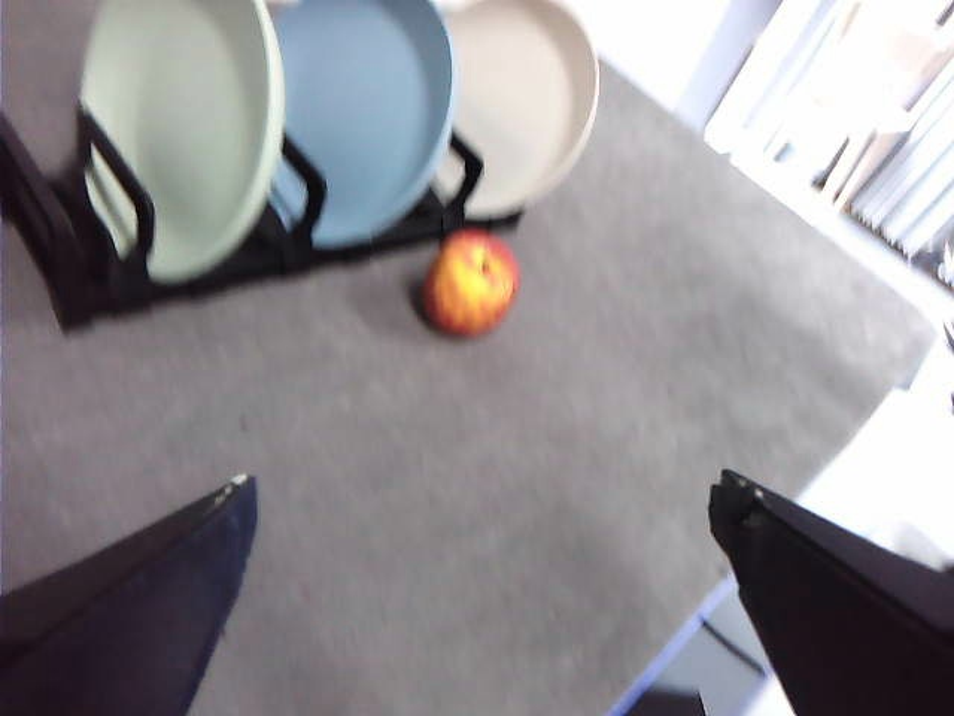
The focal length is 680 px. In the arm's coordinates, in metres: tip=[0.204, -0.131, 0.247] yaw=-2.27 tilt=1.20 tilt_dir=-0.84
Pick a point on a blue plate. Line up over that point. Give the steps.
Blue plate: at (365, 121)
Spot straight below the gripper: below the image
Gap right in the image: about -0.051 m
Gap up in the image: about 0.421 m
Image right, in the arm's axes = (cos(yaw), sin(yaw)) = (cos(-2.27), sin(-2.27)) = (-0.644, -0.765)
Image up, in the arm's axes = (-sin(yaw), cos(yaw)) = (0.765, -0.644)
Move = gap right * image right + gap up * image up = -0.051 * (-0.644, -0.765) + 0.421 * (0.765, -0.644) = (0.355, -0.232) m
New position = tip + move = (0.204, -0.131) + (0.355, -0.232) = (0.559, -0.363) m
Distance to move = sqrt(0.355^2 + (-0.232)^2) = 0.424 m
Already lined up (within 0.02 m)? 0.424 >= 0.02, so no
